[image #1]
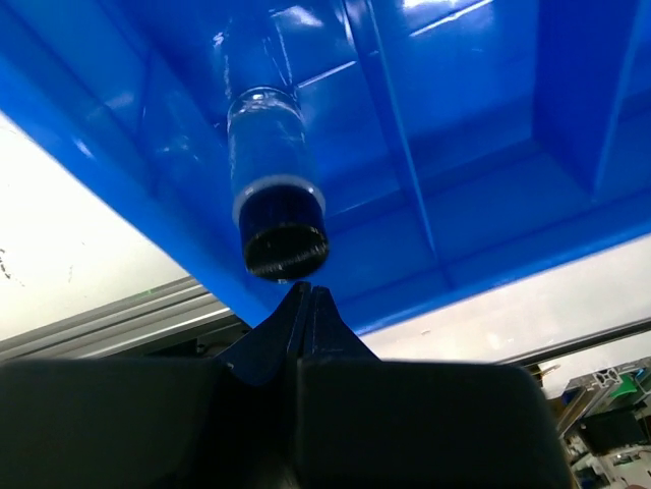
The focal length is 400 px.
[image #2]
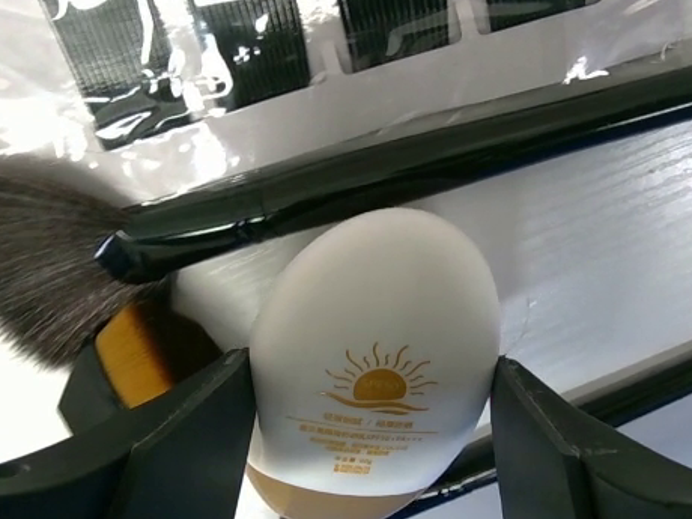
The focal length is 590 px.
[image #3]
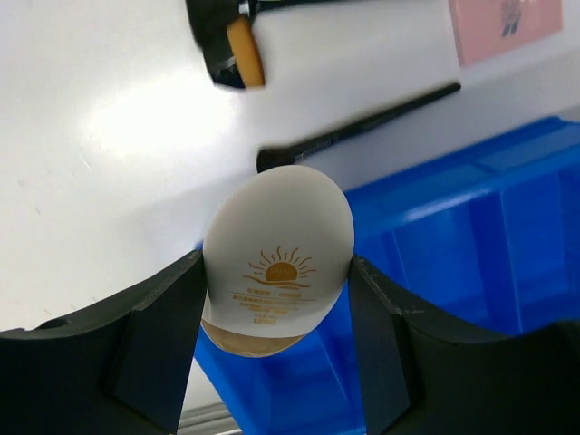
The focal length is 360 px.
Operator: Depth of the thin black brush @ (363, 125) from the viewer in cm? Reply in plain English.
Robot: Close to 28.7 cm.
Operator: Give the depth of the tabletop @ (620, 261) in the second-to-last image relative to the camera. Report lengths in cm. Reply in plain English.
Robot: About 14.5 cm from the camera.
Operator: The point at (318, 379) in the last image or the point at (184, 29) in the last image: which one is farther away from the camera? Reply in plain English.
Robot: Looks like the point at (318, 379) in the last image.
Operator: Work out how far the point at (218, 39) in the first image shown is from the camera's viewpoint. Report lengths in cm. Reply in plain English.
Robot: 16.2 cm.
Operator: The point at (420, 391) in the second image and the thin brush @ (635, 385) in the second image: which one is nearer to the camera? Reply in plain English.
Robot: The point at (420, 391) in the second image, it seems.
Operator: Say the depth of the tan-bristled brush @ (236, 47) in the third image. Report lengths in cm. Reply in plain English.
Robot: It's about 24.6 cm away.
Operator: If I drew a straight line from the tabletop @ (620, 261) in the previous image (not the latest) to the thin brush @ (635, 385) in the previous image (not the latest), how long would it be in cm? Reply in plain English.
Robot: roughly 4.0 cm
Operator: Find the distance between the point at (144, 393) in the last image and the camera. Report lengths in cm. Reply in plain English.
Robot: 8.8 cm, roughly.
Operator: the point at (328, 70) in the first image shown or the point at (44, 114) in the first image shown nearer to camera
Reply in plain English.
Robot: That's the point at (44, 114) in the first image shown.
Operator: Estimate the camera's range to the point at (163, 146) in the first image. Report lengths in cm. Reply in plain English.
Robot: I'd estimate 13.7 cm.
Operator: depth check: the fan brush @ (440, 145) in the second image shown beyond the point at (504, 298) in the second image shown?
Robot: No
